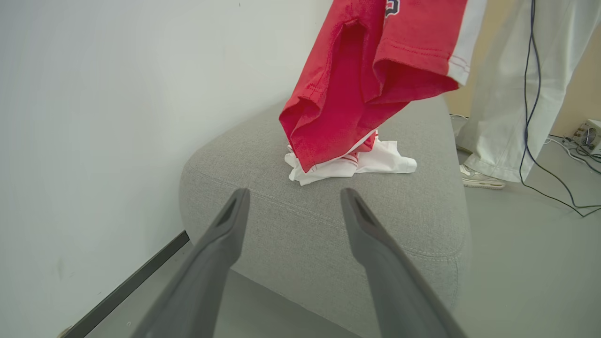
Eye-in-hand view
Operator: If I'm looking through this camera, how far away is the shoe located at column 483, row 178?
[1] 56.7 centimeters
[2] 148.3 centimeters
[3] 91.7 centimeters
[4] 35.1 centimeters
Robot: 3
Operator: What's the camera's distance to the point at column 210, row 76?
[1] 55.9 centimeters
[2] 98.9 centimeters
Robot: 1
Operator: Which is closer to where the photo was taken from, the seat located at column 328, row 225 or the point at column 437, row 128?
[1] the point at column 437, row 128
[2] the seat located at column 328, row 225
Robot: 2
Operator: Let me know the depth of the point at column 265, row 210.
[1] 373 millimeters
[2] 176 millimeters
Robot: 1
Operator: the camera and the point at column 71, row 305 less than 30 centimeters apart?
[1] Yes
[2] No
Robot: 2
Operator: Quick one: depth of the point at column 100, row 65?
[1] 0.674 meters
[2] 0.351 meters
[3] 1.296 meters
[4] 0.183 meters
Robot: 2
